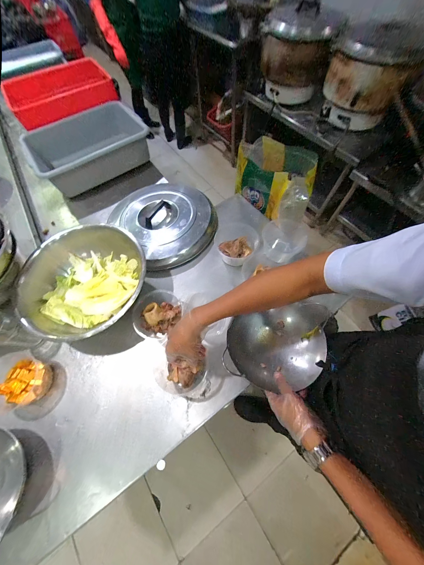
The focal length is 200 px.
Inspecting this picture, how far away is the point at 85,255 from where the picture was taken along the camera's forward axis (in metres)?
0.677

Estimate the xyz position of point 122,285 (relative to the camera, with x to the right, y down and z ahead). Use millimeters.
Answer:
(-287, 11, 645)

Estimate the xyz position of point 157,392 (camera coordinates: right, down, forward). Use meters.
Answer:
(-0.154, 0.307, 0.564)

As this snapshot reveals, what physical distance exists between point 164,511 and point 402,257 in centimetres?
155.6

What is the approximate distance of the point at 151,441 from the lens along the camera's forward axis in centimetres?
52.0

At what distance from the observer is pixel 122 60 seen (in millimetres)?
1732

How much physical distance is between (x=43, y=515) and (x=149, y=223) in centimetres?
82.8

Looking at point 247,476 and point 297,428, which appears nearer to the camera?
point 297,428

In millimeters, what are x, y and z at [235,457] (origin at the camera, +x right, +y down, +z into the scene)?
(129, 986, 1141)

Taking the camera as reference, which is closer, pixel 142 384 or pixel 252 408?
pixel 142 384

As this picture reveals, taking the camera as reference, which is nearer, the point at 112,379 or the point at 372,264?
the point at 372,264

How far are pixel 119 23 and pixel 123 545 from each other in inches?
135.13

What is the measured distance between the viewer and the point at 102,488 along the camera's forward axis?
48.6 cm

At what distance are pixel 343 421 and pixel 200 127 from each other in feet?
8.612

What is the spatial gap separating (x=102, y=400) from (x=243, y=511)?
1.105m

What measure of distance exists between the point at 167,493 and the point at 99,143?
1.874 meters

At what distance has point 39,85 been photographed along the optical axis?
88.6 centimetres

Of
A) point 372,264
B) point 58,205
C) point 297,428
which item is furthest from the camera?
point 58,205

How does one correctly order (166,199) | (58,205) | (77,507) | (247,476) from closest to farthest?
1. (77,507)
2. (166,199)
3. (58,205)
4. (247,476)

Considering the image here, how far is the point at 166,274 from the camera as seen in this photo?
71.5cm

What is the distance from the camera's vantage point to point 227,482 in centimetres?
110.3

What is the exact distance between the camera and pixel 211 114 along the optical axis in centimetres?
172.4

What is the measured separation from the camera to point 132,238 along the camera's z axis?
0.639 m
